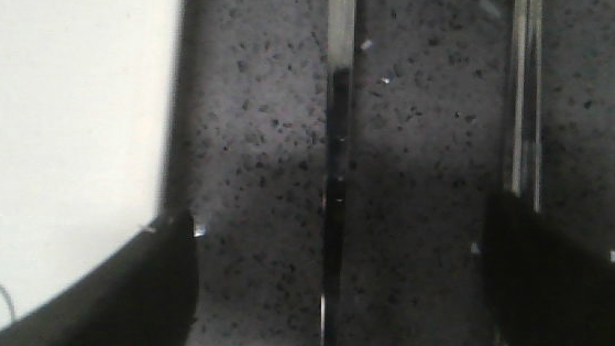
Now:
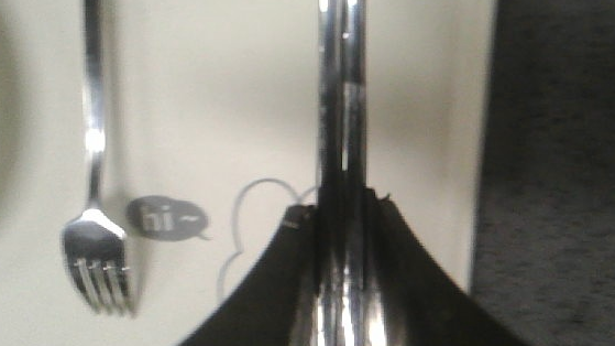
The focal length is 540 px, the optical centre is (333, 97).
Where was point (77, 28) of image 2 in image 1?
out of view
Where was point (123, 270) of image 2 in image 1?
out of view
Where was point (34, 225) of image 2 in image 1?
out of view
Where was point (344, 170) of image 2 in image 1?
moved
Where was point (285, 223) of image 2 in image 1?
on the gripper
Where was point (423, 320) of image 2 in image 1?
on the gripper
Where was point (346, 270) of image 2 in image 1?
moved
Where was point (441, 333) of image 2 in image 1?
on the gripper
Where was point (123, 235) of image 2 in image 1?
out of view
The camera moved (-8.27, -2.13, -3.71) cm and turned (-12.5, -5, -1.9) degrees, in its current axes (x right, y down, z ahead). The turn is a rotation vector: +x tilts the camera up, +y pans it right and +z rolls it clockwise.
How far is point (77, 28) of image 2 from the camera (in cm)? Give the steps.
In image 1: out of view, so can't triangulate
Estimated depth ~ 20.0 cm
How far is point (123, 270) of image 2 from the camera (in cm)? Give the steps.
In image 1: out of view, so can't triangulate
Estimated depth ~ 20.5 cm
